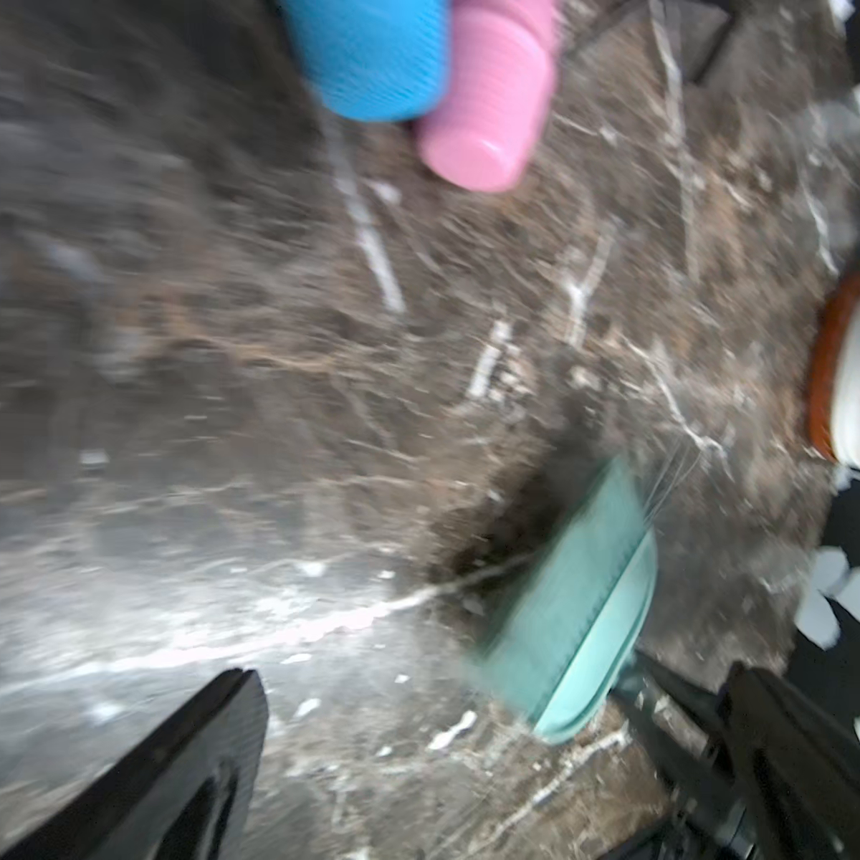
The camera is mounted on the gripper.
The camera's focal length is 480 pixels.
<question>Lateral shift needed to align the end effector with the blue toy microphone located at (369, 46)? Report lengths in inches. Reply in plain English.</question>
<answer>The horizontal offset in the image from the tool tip to the blue toy microphone located at (369, 46) is 1.4 in to the left.</answer>
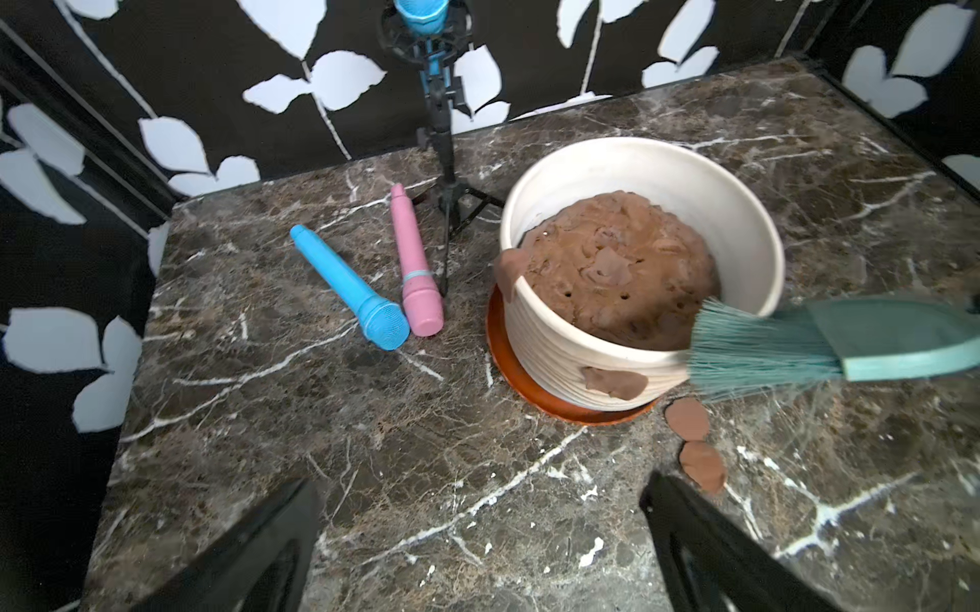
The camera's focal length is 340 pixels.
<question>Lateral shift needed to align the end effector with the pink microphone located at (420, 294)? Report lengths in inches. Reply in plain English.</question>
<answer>The horizontal offset in the image from the tool tip to the pink microphone located at (420, 294) is 2.8 in to the left.</answer>
